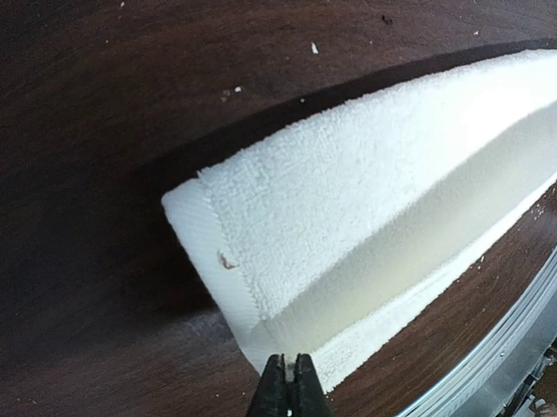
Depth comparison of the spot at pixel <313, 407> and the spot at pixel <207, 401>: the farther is the spot at pixel <207, 401>.
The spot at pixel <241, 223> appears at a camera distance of 10.2 cm.
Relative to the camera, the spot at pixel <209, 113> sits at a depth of 9.1 cm.
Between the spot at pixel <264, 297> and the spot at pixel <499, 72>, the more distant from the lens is the spot at pixel <499, 72>.
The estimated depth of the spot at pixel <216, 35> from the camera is 8.4 cm.
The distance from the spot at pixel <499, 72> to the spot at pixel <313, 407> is 20.7 cm.
